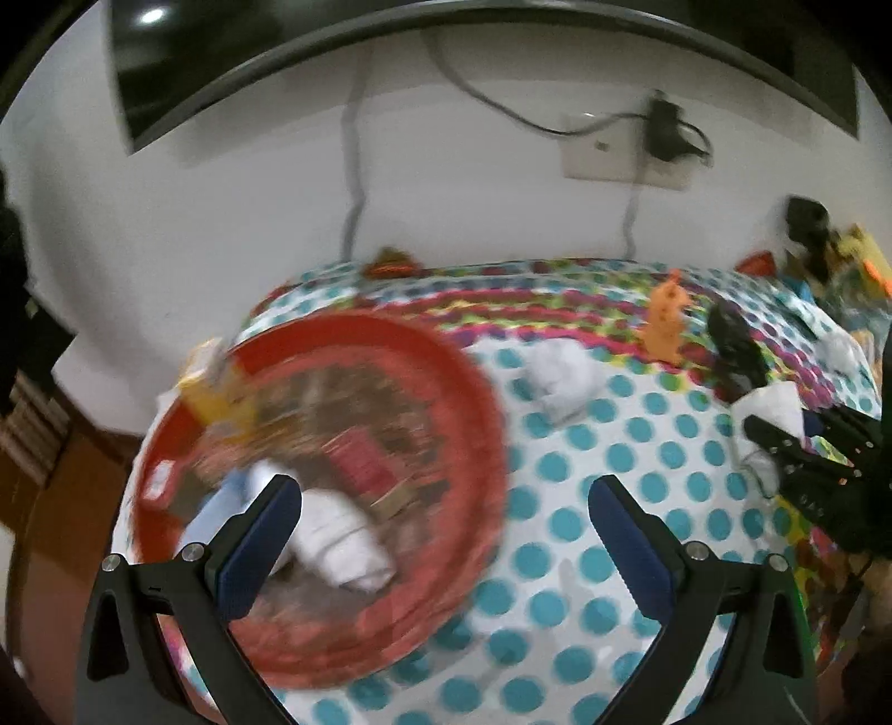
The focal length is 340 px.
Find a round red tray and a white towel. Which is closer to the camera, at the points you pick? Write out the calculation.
Round red tray: pixel (413, 608), depth ≈ 17.3 cm
White towel: pixel (562, 376), depth ≈ 22.9 cm
Depths: 17.3 < 22.9
Closer: round red tray
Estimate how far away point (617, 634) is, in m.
0.140
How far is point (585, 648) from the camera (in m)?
0.140
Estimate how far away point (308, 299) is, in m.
0.386
